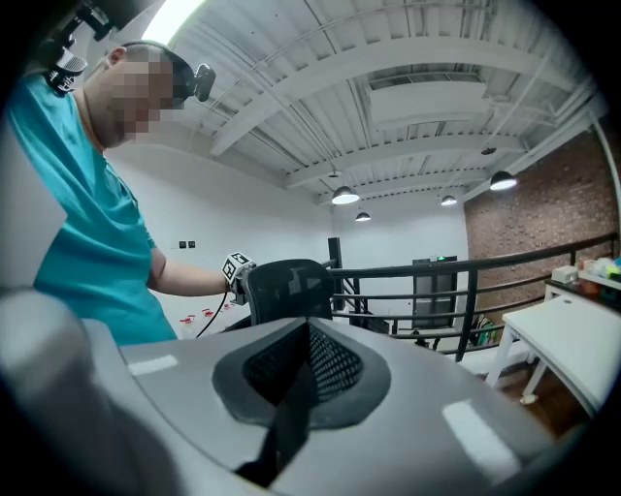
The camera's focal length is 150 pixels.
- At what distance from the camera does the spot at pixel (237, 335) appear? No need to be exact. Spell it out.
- Seven centimetres
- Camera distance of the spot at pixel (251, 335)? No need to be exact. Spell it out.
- Seven centimetres
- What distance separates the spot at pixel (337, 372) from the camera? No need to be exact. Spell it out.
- Six centimetres
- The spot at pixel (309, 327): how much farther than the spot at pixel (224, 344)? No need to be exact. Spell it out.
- Three centimetres
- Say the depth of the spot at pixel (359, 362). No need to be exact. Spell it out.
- Five centimetres
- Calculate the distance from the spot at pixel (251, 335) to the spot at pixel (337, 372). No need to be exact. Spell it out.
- Five centimetres
